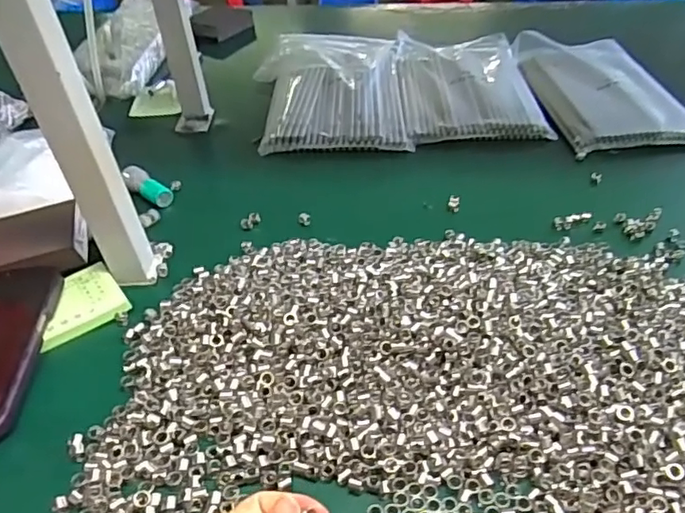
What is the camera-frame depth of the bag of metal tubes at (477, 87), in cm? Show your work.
Edge pixels: (407, 131), (554, 131)
True size across the line of sight ≈ 21.0 cm
Size in the image = 554 - 407 = 147 px
Focal length ≈ 570 px
Distance = focal length * true size / size in the image = 570 * 21.0 / 147 = 81.4 cm
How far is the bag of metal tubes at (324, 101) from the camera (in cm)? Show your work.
Edge pixels: (258, 146), (415, 145)
True size across the line of sight ≈ 21.5 cm
Size in the image = sqrt((415 - 258)^2 + (146 - 145)^2) = 157 px
Distance = focal length * true size / size in the image = 570 * 21.5 / 157 = 78.1 cm
